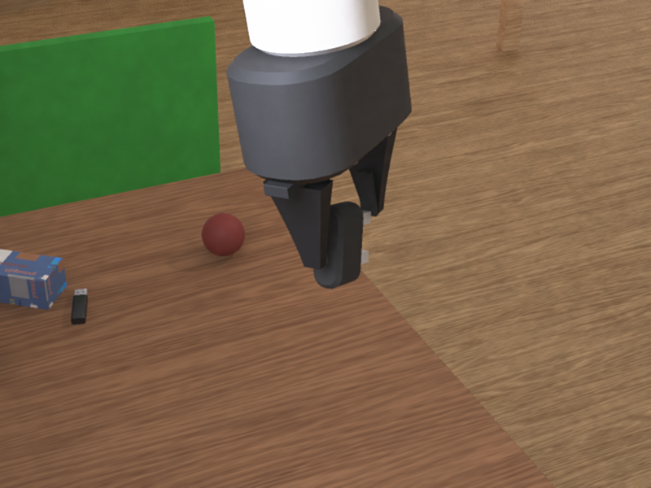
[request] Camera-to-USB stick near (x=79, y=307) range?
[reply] Maybe 1031 mm.
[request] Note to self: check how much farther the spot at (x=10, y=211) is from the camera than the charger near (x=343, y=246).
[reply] Around 881 mm deeper.
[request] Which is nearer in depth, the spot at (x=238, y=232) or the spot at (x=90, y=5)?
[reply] That's the spot at (x=238, y=232).
